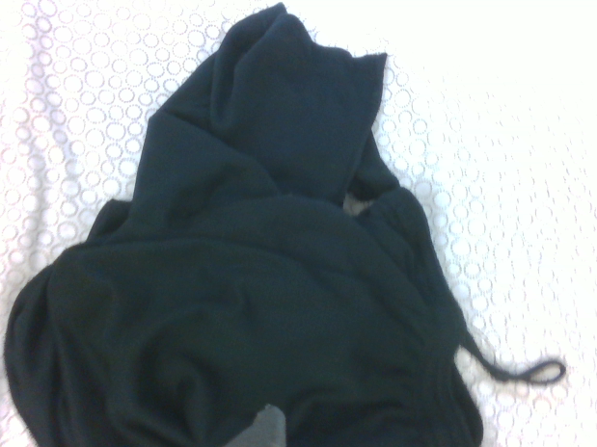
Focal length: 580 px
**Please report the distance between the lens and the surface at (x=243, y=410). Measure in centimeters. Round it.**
47 centimeters.

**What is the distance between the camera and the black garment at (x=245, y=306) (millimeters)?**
Somewhere near 473 millimeters.

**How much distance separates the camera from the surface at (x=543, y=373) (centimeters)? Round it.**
Around 53 centimeters.

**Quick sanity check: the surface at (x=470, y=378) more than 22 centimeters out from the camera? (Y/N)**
Y

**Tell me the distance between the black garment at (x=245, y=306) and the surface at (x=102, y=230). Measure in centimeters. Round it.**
I'd say 15 centimeters.

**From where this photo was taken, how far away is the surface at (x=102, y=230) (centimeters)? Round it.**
It's about 51 centimeters away.

